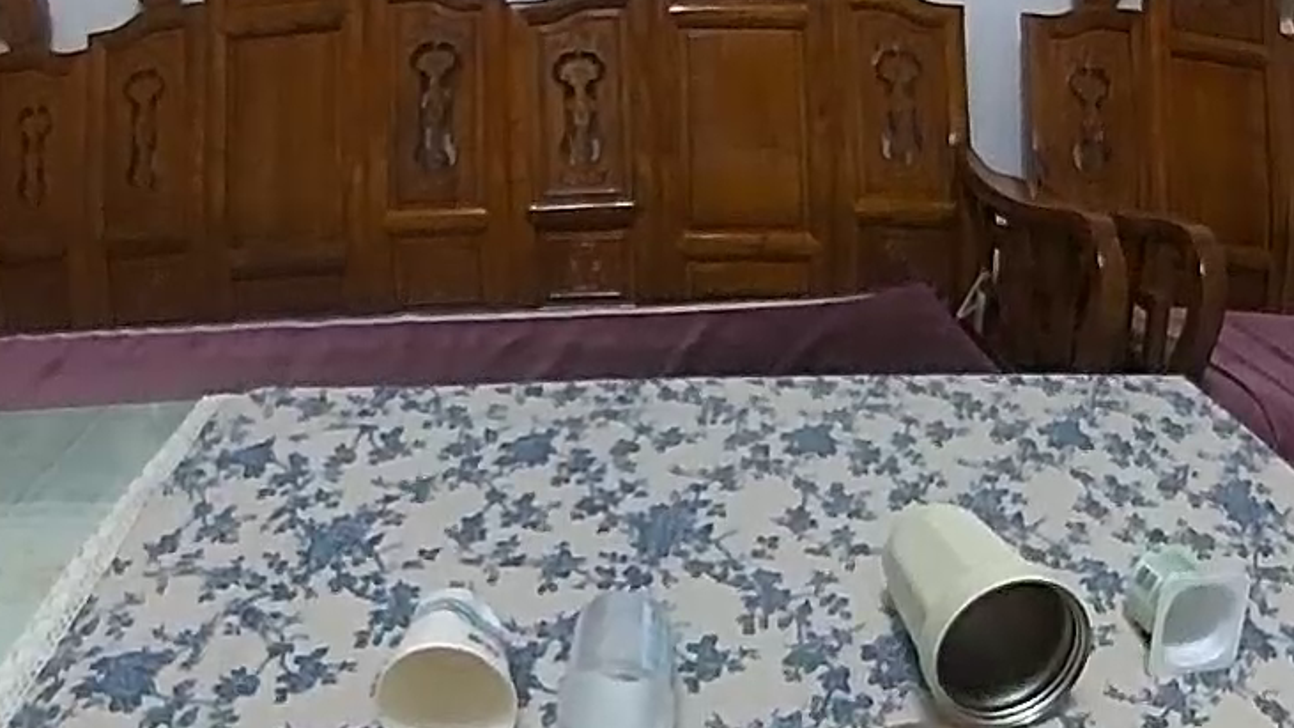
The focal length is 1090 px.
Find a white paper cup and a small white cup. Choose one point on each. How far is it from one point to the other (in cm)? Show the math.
White paper cup: at (450, 672), depth ~ 52.8 cm
Small white cup: at (1190, 606), depth ~ 58.7 cm
Difference in the image plane ~ 41.8 cm
Depth difference = 58.7 - 52.8 = 5.9 cm
Distance = sqrt(difference in the image plane**2 + depth difference**2) = sqrt(41.8**2 + 5.9**2) = 42.2 cm
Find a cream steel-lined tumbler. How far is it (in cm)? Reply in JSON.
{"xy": [981, 615], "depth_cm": 57.4}
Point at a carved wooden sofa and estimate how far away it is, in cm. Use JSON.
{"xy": [393, 167], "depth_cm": 158.9}
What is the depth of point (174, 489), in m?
0.819
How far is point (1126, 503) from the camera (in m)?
0.793
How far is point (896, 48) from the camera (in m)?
1.559
